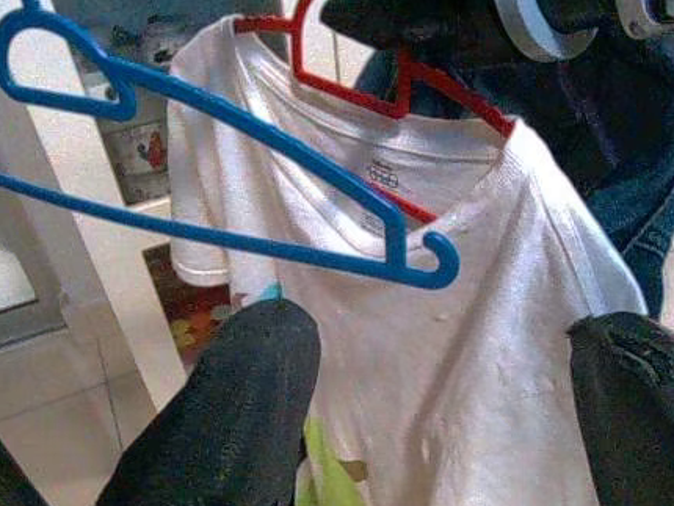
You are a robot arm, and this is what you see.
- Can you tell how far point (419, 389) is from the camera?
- 40.2 centimeters
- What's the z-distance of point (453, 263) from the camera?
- 27.9 centimeters
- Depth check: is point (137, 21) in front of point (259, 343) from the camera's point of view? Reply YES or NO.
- NO
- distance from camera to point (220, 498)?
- 6.2 centimeters
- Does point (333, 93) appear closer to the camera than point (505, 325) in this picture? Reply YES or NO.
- NO
